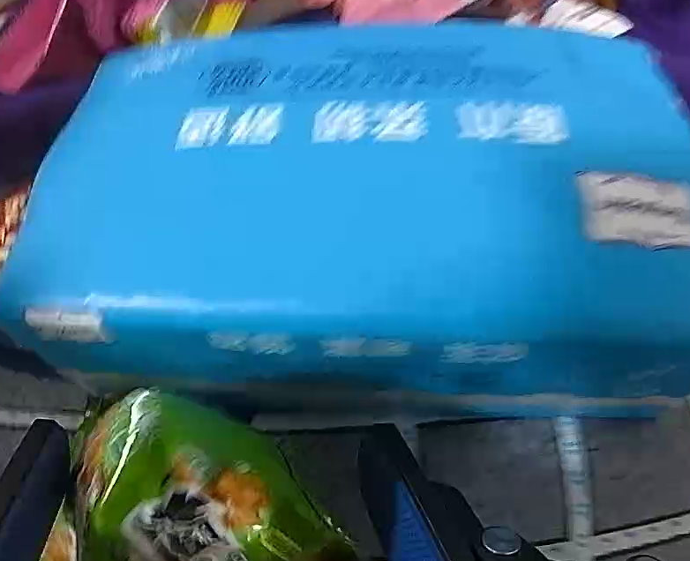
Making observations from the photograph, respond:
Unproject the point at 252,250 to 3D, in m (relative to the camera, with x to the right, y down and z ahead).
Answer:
(-0.016, -0.005, 0.094)

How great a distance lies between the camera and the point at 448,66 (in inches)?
4.37

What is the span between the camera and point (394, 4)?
0.169 metres

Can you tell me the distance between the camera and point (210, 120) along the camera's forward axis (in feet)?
0.355

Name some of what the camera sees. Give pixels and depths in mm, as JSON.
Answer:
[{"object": "green snack packet", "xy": [194, 503], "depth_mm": 82}]

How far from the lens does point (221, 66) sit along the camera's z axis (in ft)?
0.388

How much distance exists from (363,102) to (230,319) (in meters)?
0.051

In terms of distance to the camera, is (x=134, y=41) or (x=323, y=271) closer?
(x=323, y=271)

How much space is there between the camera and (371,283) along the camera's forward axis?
0.090m

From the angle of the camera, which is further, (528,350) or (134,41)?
(134,41)

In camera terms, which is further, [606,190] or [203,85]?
[203,85]

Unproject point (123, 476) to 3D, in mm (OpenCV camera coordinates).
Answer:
(-36, 33, 82)

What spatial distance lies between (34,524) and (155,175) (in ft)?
0.236

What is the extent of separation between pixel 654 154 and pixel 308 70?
76mm

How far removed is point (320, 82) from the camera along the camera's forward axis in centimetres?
11.1

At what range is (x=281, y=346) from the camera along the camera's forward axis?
94mm

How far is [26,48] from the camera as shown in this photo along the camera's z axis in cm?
16.7

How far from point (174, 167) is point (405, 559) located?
87 mm
